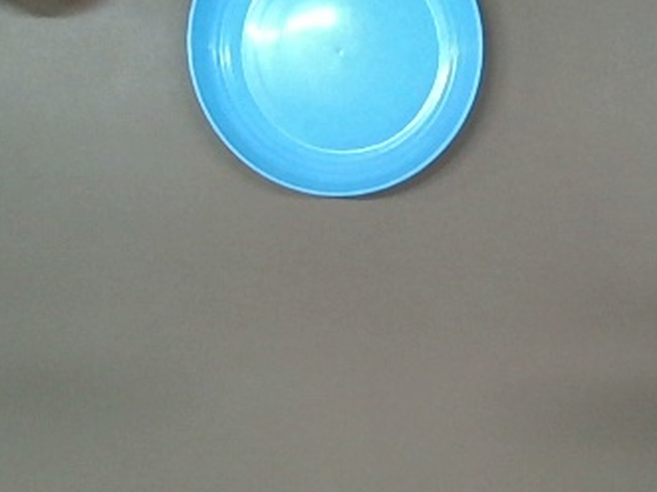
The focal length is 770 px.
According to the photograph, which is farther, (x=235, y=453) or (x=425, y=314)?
(x=235, y=453)

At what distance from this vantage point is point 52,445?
0.626 m

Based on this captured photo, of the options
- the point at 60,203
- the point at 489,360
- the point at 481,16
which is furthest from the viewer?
the point at 60,203

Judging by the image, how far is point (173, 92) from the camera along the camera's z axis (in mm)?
567

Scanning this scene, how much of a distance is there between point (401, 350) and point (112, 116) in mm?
268

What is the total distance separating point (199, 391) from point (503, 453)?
235 millimetres

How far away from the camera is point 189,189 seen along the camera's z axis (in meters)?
0.575

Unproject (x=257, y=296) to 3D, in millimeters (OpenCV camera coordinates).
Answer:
(-51, 38, 580)

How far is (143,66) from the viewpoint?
22.33 inches

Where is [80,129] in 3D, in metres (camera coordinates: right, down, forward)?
(-0.175, -0.083, 0.582)

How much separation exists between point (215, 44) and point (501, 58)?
7.71 inches

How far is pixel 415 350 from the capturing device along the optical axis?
0.566 m

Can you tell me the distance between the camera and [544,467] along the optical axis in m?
0.564

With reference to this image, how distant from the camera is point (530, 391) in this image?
1.825ft

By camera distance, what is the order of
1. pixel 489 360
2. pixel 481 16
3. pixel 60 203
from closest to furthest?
1. pixel 481 16
2. pixel 489 360
3. pixel 60 203

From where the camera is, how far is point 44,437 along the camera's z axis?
62.6 centimetres

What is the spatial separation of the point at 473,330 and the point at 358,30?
0.228 metres

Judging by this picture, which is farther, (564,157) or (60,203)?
(60,203)

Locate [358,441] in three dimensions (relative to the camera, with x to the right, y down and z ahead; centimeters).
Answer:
(2.4, 14.9, 58.4)

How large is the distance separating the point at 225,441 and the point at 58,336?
14.8cm

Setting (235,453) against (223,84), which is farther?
(235,453)

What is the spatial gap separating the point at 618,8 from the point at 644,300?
0.679 feet

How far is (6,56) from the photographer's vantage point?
583 mm
